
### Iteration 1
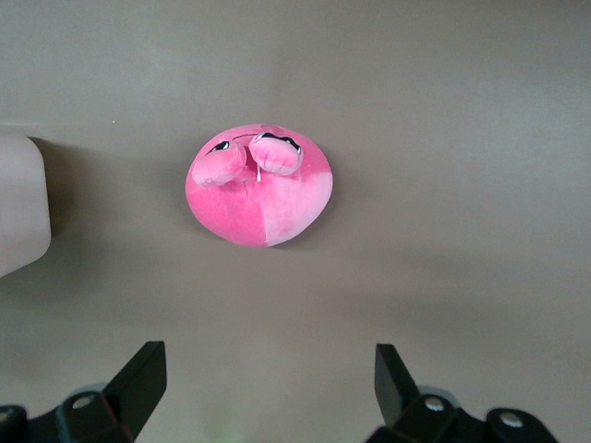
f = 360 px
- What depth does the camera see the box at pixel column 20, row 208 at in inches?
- 17.9 inches.

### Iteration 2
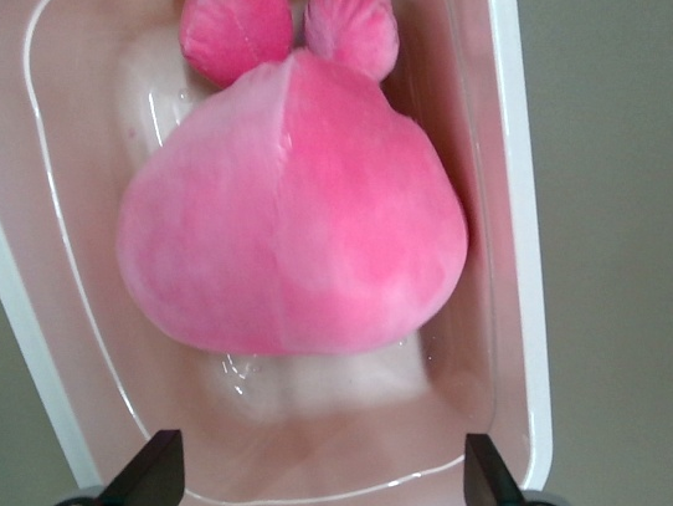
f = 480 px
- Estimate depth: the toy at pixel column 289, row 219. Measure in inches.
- 8.1 inches.
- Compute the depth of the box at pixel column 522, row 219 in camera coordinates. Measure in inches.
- 8.2 inches.
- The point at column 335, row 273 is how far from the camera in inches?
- 8.3 inches.
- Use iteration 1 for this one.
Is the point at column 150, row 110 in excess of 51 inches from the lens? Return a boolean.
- False
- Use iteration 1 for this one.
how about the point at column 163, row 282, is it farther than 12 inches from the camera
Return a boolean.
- True
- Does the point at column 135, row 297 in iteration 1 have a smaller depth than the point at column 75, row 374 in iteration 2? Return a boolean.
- False
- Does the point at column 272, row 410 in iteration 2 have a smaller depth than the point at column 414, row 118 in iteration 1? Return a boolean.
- True
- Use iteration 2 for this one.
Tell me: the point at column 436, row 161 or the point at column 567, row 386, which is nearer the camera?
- The point at column 436, row 161.
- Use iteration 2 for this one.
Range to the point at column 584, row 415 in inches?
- 15.2 inches.
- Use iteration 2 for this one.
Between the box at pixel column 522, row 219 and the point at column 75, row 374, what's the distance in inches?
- 8.7 inches.
